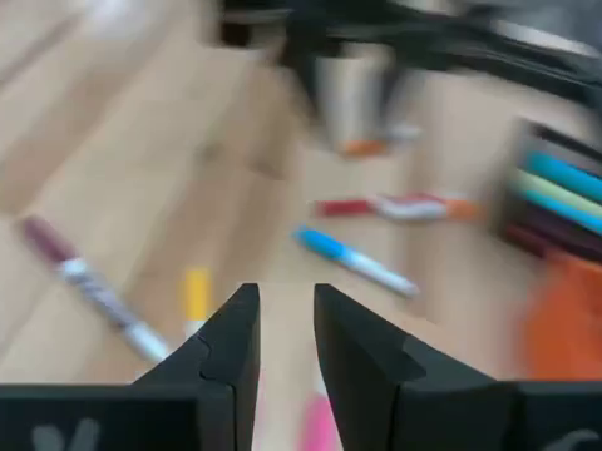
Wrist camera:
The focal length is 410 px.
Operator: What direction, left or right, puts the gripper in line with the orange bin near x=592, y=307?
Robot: right
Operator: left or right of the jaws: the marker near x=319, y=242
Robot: right
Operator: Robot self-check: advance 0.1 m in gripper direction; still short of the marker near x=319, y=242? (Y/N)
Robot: Y
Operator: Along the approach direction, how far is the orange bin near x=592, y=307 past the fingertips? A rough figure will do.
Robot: 14 cm
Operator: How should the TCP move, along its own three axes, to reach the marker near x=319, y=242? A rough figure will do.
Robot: right by 4 cm, down by 6 cm, forward by 17 cm
